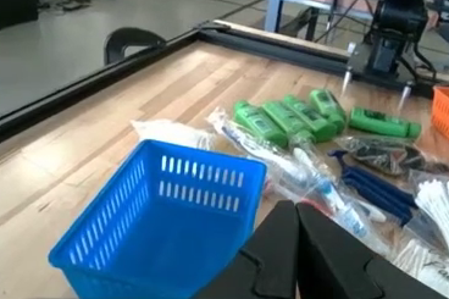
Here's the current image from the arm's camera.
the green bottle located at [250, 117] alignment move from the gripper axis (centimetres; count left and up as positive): (2, -6)
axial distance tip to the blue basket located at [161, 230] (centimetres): 20
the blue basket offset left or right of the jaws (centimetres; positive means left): 9
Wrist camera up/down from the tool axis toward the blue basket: down
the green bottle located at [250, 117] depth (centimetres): 49
